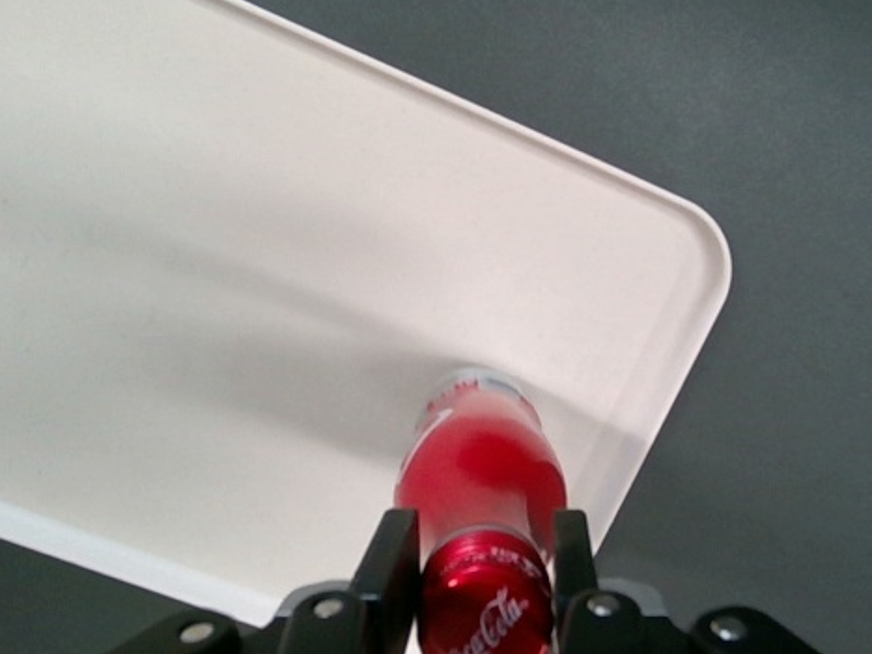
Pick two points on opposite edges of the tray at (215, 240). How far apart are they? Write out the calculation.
Real size ~ 25.8 cm
Edges: (99, 571), (336, 45)
Size in the image = sqrt((336 - 99)**2 + (571 - 45)**2) = 577 px
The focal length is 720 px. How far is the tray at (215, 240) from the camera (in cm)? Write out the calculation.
Depth = focal length * real size / size in the image = 720 * 25.8 / 577 = 32.2 cm
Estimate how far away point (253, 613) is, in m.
0.336
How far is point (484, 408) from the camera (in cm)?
23.0
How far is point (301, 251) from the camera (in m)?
0.302
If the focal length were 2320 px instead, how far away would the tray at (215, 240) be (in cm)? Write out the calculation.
Depth = focal length * real size / size in the image = 2320 * 25.8 / 577 = 103.7 cm
